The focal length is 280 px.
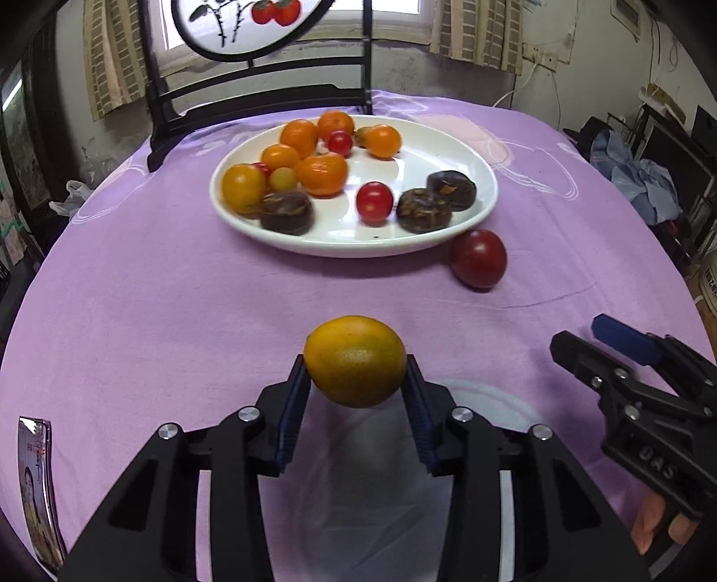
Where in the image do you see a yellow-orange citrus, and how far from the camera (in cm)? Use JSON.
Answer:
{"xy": [355, 361], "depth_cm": 9.6}

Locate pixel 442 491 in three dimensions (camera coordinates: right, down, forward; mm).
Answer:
(42, 94, 102)

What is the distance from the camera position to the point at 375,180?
24.5 centimetres

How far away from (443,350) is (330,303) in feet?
0.236

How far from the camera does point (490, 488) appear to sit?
4.7 cm

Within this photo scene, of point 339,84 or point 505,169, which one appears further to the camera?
point 339,84

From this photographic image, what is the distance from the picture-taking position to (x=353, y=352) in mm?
97

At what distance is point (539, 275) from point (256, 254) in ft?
0.718

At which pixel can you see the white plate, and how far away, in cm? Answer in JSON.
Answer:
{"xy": [471, 224], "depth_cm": 15.8}

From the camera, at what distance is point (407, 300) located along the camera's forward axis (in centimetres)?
16.8

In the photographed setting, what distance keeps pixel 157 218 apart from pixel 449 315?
0.282 metres

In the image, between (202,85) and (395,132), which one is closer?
(395,132)

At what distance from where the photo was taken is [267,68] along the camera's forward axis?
0.283 metres

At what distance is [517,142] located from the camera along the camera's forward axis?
325 mm

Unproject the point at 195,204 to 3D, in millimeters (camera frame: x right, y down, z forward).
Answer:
(-158, -90, 232)

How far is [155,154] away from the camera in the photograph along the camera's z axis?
308 millimetres

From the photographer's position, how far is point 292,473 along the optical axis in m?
0.109

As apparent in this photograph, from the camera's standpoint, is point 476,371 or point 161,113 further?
point 161,113

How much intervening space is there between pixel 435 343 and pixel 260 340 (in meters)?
0.100
